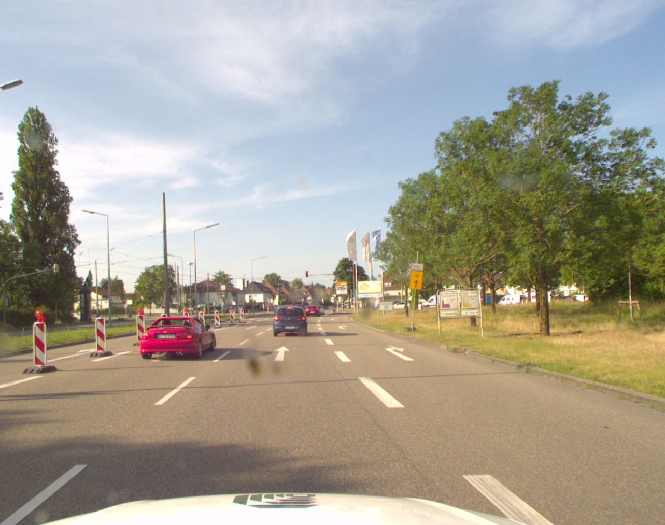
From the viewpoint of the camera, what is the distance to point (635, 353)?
13.9 metres

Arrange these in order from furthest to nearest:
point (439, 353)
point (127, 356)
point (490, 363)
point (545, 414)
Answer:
point (439, 353), point (127, 356), point (490, 363), point (545, 414)

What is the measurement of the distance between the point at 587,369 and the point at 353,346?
28.8 ft

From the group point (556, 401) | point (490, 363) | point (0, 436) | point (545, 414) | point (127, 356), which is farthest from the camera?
point (127, 356)

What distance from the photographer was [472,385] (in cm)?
969

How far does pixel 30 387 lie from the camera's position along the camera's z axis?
9.02m

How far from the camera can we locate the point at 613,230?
20.0 meters

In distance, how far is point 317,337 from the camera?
947 inches

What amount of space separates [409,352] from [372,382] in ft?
20.8

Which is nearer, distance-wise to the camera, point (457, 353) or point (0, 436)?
point (0, 436)

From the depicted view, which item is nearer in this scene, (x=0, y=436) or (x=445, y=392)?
(x=0, y=436)

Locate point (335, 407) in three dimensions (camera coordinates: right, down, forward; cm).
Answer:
(0, 216, 749)

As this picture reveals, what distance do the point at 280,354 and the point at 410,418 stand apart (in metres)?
9.21

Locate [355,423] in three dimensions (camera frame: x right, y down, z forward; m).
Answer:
(0.26, 2.05, 6.39)

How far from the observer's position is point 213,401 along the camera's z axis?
7.78 meters

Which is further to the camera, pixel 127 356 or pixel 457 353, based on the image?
pixel 457 353

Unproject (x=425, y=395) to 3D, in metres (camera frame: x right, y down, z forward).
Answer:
(1.47, 2.17, 8.38)

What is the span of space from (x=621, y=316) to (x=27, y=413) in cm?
3040

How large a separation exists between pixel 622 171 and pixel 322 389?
15.3 metres

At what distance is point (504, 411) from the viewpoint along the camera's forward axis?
24.1 ft

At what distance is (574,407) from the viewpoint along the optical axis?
25.5 feet

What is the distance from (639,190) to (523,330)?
7744mm

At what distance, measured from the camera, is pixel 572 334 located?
2108 cm
